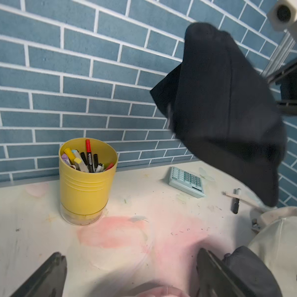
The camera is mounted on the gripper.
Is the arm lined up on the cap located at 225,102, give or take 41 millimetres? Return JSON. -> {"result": false}
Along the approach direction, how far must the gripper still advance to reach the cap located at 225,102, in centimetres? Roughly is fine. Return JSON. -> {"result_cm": 7}
